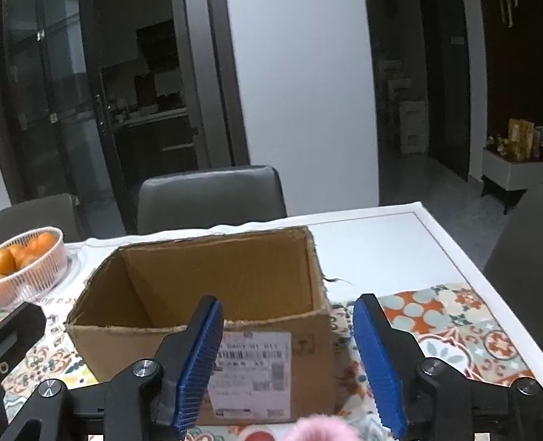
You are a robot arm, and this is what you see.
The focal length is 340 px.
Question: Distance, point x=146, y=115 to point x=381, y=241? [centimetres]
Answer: 345.7 cm

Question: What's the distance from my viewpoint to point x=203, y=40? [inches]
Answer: 54.9 in

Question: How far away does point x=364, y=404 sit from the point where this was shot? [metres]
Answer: 0.301 m

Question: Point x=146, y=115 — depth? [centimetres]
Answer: 341.7 cm

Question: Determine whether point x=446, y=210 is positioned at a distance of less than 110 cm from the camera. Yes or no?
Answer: No

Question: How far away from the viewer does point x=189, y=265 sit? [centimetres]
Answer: 37.6 cm

